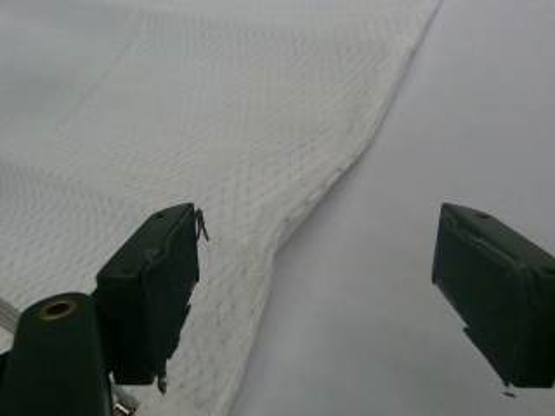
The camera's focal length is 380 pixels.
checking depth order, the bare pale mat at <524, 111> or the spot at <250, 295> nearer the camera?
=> The spot at <250, 295> is closest.
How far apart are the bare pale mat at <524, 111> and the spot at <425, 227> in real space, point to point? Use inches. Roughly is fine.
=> It's about 3 inches.
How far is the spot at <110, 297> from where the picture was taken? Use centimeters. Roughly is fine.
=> That's 7 centimeters.
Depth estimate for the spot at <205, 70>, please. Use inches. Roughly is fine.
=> It's roughly 10 inches from the lens.
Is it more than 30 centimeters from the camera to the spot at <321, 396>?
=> no
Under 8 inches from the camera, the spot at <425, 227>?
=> yes
